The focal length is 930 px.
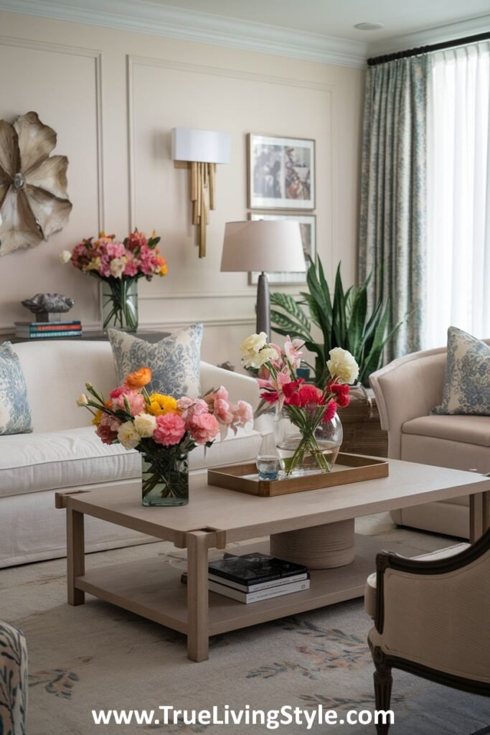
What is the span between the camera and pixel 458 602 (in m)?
2.04

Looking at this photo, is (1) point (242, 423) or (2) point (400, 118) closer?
(1) point (242, 423)

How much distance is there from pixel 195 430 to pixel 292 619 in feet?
2.45

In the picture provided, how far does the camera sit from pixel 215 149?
5.70 m

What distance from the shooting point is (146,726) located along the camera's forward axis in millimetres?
2320

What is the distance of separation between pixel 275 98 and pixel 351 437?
2.45 m

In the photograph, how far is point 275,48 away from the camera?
6.07m

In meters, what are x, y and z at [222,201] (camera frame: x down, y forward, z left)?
(-1.06, 5.92, 0.14)

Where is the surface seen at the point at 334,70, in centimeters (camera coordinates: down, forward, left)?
(-205, 643, -62)

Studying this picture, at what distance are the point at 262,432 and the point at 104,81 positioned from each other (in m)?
2.36

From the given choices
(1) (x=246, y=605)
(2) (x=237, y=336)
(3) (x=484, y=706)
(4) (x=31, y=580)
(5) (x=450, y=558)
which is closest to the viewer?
(5) (x=450, y=558)

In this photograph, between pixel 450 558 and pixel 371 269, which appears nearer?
pixel 450 558

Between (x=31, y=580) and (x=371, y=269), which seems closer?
(x=31, y=580)

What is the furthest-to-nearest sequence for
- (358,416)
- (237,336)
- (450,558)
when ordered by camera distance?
(237,336) > (358,416) > (450,558)

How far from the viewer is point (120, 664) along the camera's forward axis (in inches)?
107

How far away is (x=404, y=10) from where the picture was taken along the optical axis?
560cm

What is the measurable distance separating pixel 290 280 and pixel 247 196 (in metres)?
0.65

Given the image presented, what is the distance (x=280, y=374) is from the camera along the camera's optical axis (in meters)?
3.11

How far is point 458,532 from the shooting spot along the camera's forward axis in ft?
13.3

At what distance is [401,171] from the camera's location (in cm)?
623

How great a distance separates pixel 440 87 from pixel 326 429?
3.64m

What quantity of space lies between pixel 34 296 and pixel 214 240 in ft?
4.28

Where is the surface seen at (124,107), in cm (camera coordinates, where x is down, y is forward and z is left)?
(-153, 546, 71)
